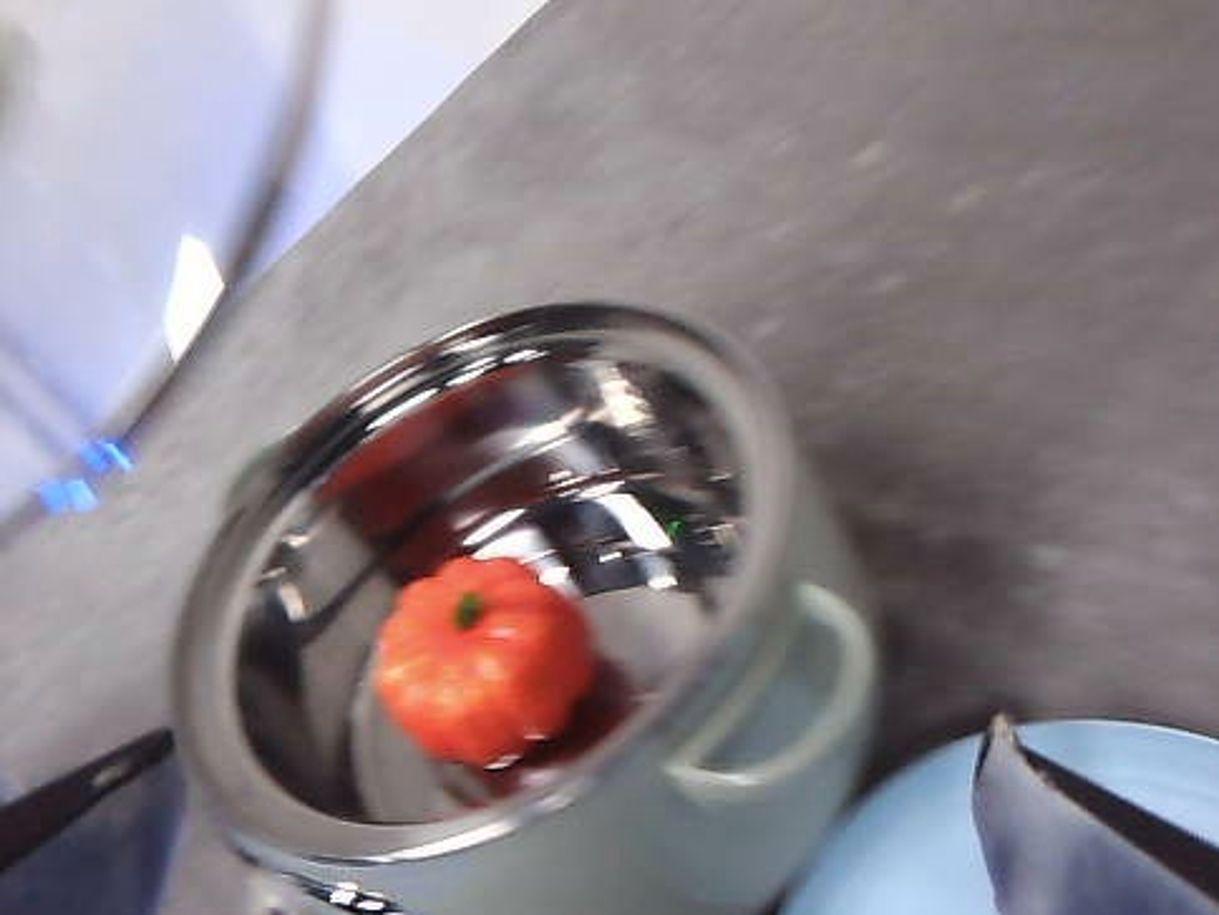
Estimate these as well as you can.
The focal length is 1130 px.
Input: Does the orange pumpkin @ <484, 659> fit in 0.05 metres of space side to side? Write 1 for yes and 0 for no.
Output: 0
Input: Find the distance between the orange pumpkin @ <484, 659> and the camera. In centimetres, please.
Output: 39.5
